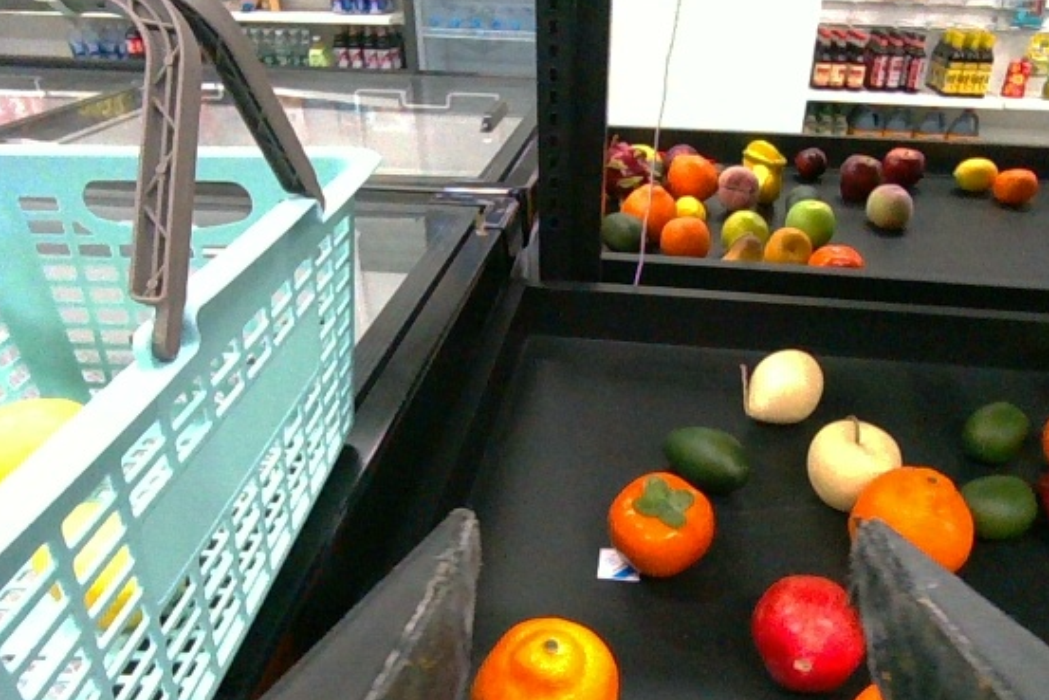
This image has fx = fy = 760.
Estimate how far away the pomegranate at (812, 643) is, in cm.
49.4
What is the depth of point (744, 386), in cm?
87.8
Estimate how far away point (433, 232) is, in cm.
90.4
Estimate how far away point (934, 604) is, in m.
0.079
